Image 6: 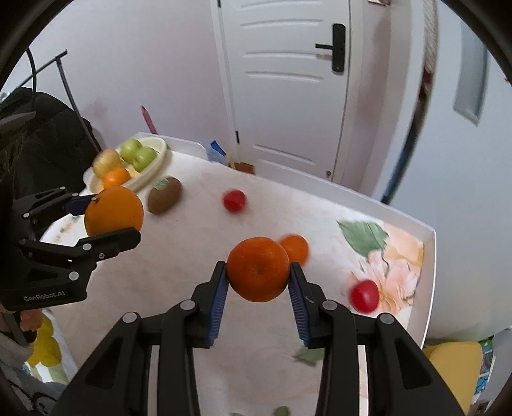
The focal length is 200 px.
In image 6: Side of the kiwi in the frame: left.
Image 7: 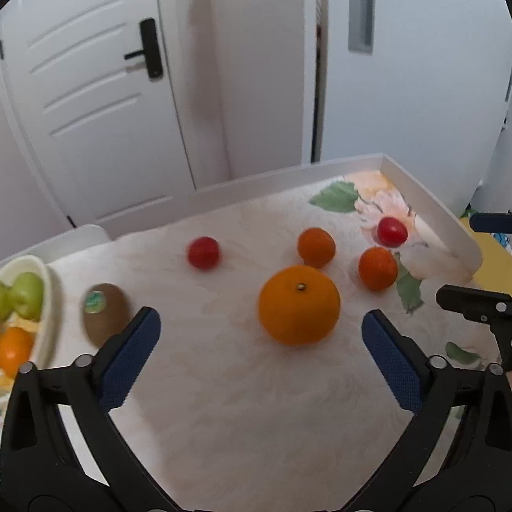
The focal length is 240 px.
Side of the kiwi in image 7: left.
